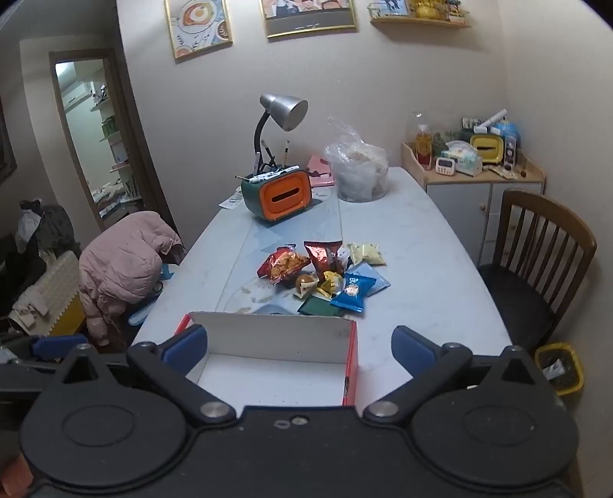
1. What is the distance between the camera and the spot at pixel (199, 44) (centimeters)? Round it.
Approximately 96 centimeters.
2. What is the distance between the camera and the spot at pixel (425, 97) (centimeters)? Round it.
Approximately 103 centimeters.
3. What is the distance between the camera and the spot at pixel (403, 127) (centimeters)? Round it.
Approximately 113 centimeters.
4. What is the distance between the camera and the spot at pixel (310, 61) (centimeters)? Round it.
Approximately 100 centimeters.
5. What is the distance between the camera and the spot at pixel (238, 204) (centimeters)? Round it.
Approximately 110 centimeters.
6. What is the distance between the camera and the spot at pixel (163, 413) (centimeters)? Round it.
Approximately 5 centimeters.
